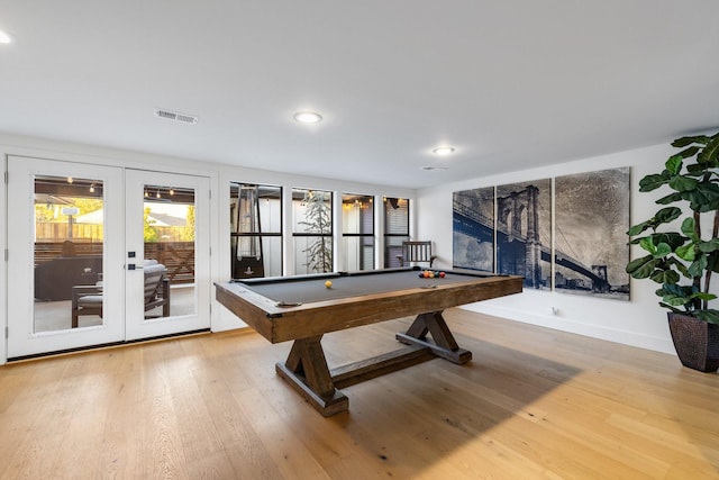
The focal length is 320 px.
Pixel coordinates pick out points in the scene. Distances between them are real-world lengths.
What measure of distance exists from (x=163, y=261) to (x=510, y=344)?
4363mm

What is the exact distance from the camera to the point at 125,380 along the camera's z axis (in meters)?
2.82

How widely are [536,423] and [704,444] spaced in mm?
931

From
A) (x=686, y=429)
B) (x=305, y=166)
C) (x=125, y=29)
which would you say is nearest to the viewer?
(x=125, y=29)

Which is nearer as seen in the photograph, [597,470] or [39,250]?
[597,470]

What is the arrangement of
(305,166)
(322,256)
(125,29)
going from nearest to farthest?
(125,29), (305,166), (322,256)

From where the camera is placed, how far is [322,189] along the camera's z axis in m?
5.36

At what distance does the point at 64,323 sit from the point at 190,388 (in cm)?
197

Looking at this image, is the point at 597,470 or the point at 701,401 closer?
the point at 597,470

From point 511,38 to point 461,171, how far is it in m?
3.30

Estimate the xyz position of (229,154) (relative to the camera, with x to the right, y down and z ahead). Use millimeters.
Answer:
(-1562, -1028, 3857)

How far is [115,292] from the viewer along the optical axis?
3.67 metres

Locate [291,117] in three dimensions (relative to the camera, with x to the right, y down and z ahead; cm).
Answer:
(-57, -103, 269)

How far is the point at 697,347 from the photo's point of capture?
118 inches

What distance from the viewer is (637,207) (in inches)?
146

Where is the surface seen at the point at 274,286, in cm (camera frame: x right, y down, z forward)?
(-81, 44, 307)

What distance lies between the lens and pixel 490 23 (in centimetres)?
153

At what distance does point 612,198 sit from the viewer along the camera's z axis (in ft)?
12.7

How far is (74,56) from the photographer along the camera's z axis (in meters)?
1.79

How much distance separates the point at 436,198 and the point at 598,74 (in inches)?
164

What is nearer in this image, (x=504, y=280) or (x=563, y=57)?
(x=563, y=57)

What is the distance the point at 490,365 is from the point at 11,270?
15.9ft

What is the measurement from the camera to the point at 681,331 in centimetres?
307
